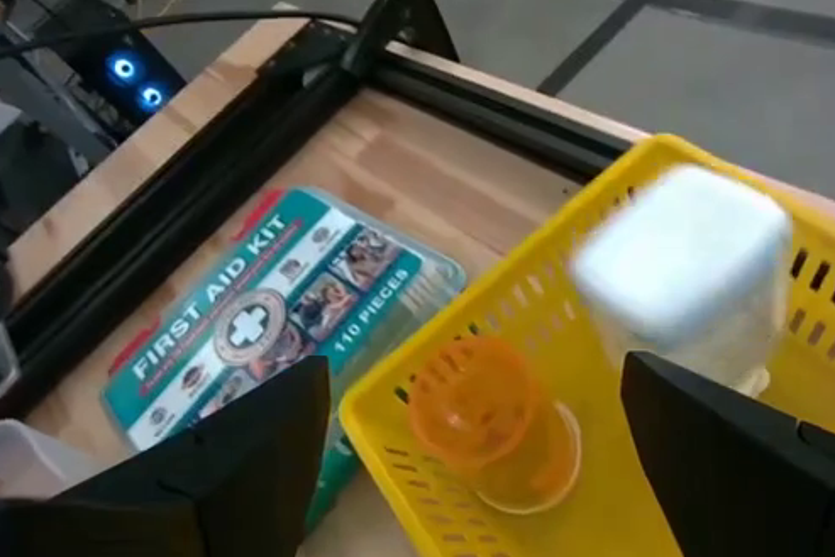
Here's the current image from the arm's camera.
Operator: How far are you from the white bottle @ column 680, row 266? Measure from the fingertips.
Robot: I'd put it at 63 mm.
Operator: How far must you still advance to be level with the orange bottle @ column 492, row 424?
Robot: Looks like 64 mm.
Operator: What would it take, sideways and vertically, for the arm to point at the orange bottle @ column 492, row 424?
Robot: Roughly 8 mm to the right and 51 mm down.
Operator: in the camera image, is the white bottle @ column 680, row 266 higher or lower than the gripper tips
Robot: In the camera image, the white bottle @ column 680, row 266 appears higher than the gripper tips.
